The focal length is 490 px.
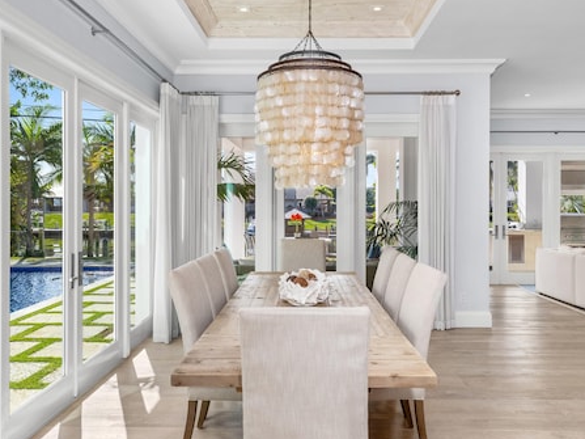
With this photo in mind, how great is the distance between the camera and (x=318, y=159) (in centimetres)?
274

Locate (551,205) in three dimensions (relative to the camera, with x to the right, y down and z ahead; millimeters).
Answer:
(4099, -229, 7628)

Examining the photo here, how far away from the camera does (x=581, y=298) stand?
5773mm

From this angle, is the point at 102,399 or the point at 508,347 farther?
the point at 508,347

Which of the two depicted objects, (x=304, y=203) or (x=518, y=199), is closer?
(x=304, y=203)

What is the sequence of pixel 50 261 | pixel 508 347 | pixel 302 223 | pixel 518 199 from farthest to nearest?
pixel 518 199, pixel 302 223, pixel 508 347, pixel 50 261

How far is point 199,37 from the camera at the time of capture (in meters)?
4.24

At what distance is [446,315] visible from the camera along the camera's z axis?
16.2 feet

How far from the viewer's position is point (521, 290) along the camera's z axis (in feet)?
23.6

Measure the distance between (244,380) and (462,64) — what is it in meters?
4.24

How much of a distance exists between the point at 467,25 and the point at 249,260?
312 centimetres

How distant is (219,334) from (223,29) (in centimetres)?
316

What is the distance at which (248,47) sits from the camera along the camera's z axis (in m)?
4.56

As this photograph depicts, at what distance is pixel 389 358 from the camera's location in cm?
200

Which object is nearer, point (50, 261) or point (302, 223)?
point (50, 261)

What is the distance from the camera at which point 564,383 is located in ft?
11.4

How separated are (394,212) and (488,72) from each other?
1727 mm

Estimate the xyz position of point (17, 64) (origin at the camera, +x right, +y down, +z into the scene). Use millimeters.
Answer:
(-1455, -819, 2617)

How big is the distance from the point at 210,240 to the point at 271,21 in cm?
219

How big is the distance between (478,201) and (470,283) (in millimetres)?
862

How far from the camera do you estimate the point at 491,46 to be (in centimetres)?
437

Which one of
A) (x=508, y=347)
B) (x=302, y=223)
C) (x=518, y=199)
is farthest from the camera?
(x=518, y=199)

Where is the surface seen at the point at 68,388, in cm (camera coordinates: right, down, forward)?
(-142, 107, 316)
